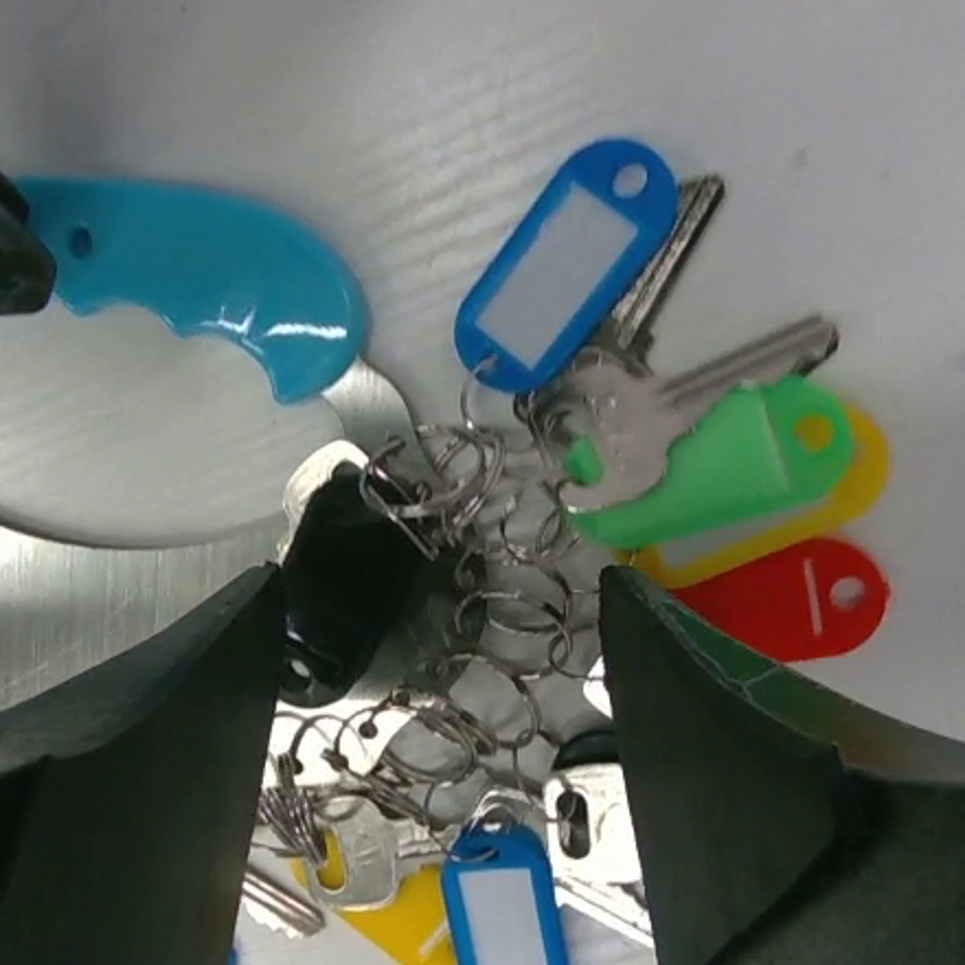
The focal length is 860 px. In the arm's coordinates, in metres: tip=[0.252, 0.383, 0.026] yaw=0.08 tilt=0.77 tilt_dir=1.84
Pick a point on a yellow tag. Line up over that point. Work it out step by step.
Yellow tag: at (854, 494)
Where the gripper would land: (453, 566)
Error right in the picture ≈ 0.069 m
Error up in the picture ≈ 0.015 m
Picture right, in the arm's axes = (cos(yaw), sin(yaw)) = (cos(0.08), sin(0.08)) = (0.997, 0.080)
Picture up, in the arm's axes = (-sin(yaw), cos(yaw)) = (-0.080, 0.997)
Move = error right × picture right + error up × picture up = 0.069 × (0.997, 0.080) + 0.015 × (-0.080, 0.997) = (0.068, 0.020) m
Goal = tip + move = (0.252, 0.383) + (0.068, 0.020) = (0.320, 0.403) m
Length of the move = √(0.068² + 0.020²) = 0.071 m
Already lined up (within 0.02 m)? 0.071 ≥ 0.02, so no
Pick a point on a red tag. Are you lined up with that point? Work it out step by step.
Red tag: at (810, 602)
Where the gripper would land: (453, 566)
Error right in the picture ≈ 0.064 m
Error up in the picture ≈ -0.004 m
Picture right, in the arm's axes = (cos(yaw), sin(yaw)) = (cos(0.08), sin(0.08)) = (0.997, 0.080)
Picture up, in the arm's axes = (-sin(yaw), cos(yaw)) = (-0.080, 0.997)
Move = error right × picture right + error up × picture up = 0.064 × (0.997, 0.080) + (-0.004) × (-0.080, 0.997) = (0.064, 0.001) m
Goal = tip + move = (0.252, 0.383) + (0.064, 0.001) = (0.316, 0.384) m
Length of the move = √(0.064² + 0.001²) = 0.064 m
Lined up (within 0.02 m)? 0.064 ≥ 0.02, so no
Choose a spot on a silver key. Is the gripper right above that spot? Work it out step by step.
Silver key: at (268, 900)
Where the gripper would land: (453, 566)
Error right in the picture ≈ -0.041 m
Error up in the picture ≈ -0.077 m
Picture right, in the arm's axes = (cos(yaw), sin(yaw)) = (cos(0.08), sin(0.08)) = (0.997, 0.080)
Picture up, in the arm's axes = (-sin(yaw), cos(yaw)) = (-0.080, 0.997)
Move = error right × picture right + error up × picture up = -0.041 × (0.997, 0.080) + (-0.077) × (-0.080, 0.997) = (-0.035, -0.080) m
Goal = tip + move = (0.252, 0.383) + (-0.035, -0.080) = (0.217, 0.303) m
Length of the move = √((-0.035)² + (-0.080)²) = 0.087 m
Lined up (within 0.02 m)? 0.087 ≥ 0.02, so no
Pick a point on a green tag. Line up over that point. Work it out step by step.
Green tag: at (770, 450)
Where the gripper would land: (453, 566)
Error right in the picture ≈ 0.055 m
Error up in the picture ≈ 0.023 m
Picture right, in the arm's axes = (cos(yaw), sin(yaw)) = (cos(0.08), sin(0.08)) = (0.997, 0.080)
Picture up, in the arm's axes = (-sin(yaw), cos(yaw)) = (-0.080, 0.997)
Move = error right × picture right + error up × picture up = 0.055 × (0.997, 0.080) + 0.023 × (-0.080, 0.997) = (0.053, 0.027) m
Goal = tip + move = (0.252, 0.383) + (0.053, 0.027) = (0.305, 0.410) m
Length of the move = √(0.053² + 0.027²) = 0.059 m
Already lined up (within 0.02 m)? 0.059 ≥ 0.02, so no
